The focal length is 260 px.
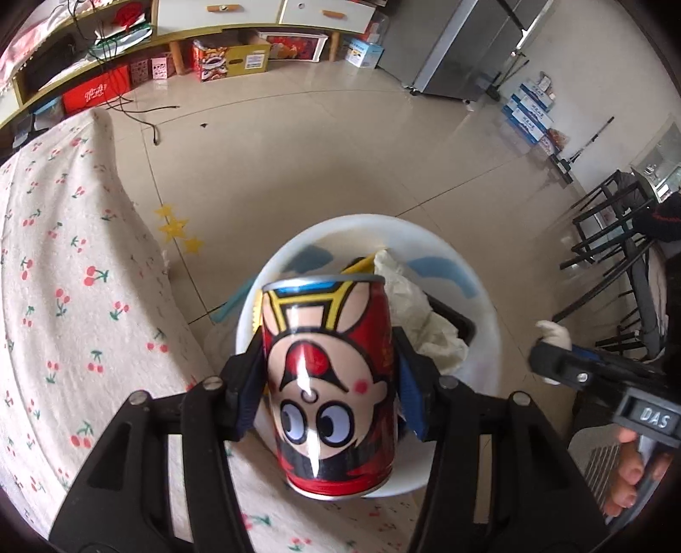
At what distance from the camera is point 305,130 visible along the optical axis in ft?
2.289

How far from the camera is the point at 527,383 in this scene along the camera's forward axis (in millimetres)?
550

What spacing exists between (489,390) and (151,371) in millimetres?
219

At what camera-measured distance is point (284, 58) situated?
89.9 centimetres

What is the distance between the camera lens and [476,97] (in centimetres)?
138.5

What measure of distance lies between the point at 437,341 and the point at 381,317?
79 millimetres

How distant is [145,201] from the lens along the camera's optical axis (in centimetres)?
45.7

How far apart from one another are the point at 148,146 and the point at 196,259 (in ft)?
1.293

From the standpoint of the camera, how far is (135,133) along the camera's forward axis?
1.715 ft

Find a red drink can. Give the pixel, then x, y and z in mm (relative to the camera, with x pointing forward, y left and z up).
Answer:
(330,383), at (79, 0, -37)

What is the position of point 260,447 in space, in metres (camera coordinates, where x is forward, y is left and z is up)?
(0.105, 0.035, -0.090)

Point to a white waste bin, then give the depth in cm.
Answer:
[481,297], 18.3 cm

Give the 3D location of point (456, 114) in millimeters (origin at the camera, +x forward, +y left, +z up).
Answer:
(1204, -737, 893)

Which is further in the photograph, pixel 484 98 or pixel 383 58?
pixel 484 98

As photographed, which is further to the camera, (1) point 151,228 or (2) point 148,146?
(2) point 148,146

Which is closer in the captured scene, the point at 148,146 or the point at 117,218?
the point at 117,218

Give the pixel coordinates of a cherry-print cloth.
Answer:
(64, 297)

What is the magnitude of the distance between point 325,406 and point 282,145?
0.686m

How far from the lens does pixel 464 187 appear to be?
82.8 cm

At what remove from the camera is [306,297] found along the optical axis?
3.36 inches
